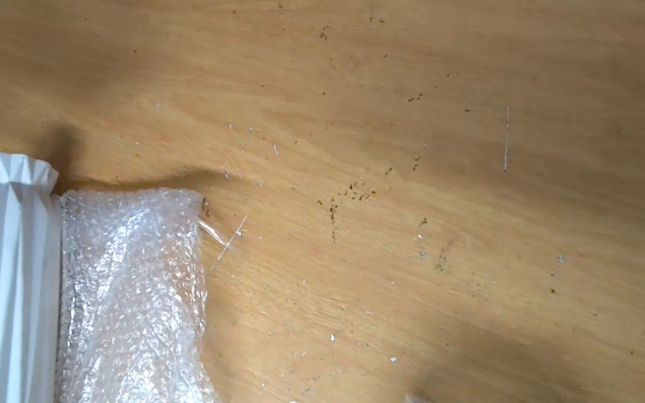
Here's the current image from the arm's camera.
Which sits in front relative to the camera, the surface at 260,357 or the surface at 212,119?
Answer: the surface at 260,357
Under 8 in from the camera, the surface at 203,246?
Answer: no
Distance from the surface at 233,228 to the surface at 203,246?
Answer: 1.2 in
I'm checking: the surface at 233,228 further than 5 in from the camera?
Answer: yes
